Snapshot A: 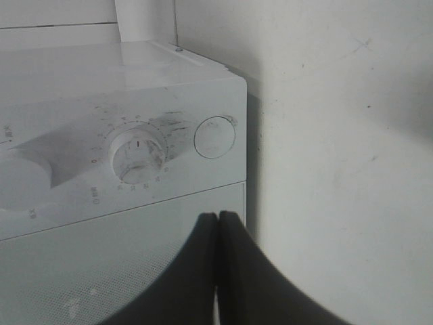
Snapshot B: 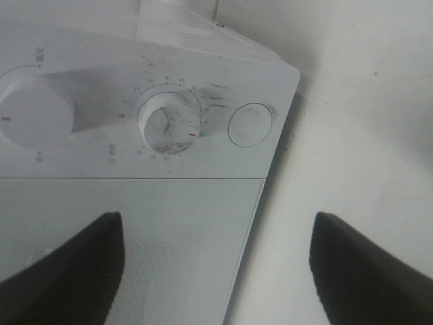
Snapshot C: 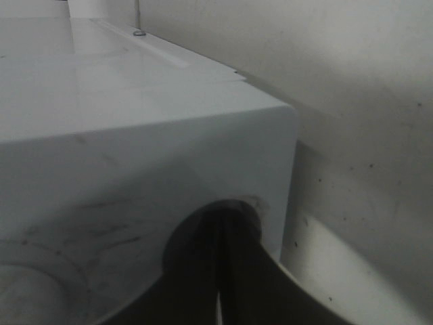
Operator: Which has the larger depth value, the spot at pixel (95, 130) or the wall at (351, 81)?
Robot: The wall at (351, 81) is the farther one.
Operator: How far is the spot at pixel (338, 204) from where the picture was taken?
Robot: 0.12 metres, roughly.
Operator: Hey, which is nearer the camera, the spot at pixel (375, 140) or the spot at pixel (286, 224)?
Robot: the spot at pixel (375, 140)
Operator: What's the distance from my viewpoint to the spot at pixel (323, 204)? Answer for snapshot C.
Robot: Somewhere near 0.13 metres.
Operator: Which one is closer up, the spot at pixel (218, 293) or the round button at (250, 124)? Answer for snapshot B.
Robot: The round button at (250, 124) is nearer the lens.
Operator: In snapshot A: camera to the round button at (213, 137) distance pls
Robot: 0.27 metres or so.
